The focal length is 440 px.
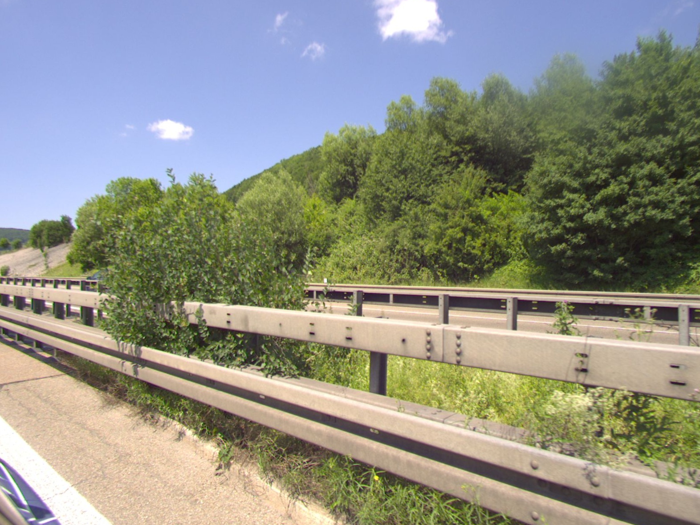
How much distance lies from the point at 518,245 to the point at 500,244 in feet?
3.38

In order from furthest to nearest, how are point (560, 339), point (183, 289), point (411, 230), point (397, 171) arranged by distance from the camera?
point (397, 171) > point (411, 230) > point (560, 339) > point (183, 289)

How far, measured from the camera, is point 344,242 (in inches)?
1507

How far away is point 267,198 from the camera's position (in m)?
36.0

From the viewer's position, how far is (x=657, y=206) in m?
19.2

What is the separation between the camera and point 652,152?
1866 centimetres

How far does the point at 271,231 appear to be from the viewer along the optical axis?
4.13 meters

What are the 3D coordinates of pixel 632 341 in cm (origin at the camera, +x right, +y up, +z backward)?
(591, -160, -911)

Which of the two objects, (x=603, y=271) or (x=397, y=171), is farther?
(x=397, y=171)

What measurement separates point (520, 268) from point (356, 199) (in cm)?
2065

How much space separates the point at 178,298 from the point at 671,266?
22.5m

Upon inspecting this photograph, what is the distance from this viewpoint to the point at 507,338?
31.3 feet

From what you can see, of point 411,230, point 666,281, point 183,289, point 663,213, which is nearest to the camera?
point 183,289

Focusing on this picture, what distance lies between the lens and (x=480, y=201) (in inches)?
1045

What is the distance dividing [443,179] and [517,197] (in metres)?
5.65

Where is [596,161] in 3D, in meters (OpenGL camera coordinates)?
(11.29, 4.47, -19.96)

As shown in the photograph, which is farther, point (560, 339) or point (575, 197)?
point (575, 197)

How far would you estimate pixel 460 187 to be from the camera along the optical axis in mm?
27022

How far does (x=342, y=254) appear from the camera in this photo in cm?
3378

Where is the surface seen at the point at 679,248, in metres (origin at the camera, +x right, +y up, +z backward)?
(15.04, 0.61, -19.79)

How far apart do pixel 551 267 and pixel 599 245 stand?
2928 mm

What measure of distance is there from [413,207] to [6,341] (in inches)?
1003

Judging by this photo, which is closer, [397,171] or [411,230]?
[411,230]
